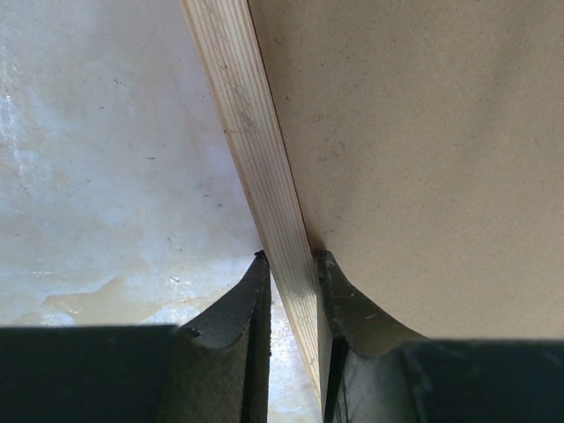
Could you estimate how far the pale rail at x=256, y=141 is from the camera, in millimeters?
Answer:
Approx. 122 mm
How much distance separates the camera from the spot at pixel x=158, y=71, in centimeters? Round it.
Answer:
Approx. 11 cm
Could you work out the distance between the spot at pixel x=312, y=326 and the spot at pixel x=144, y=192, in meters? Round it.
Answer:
Approx. 0.09 m
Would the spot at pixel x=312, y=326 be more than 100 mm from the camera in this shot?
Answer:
Yes
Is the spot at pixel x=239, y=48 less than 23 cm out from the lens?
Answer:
Yes
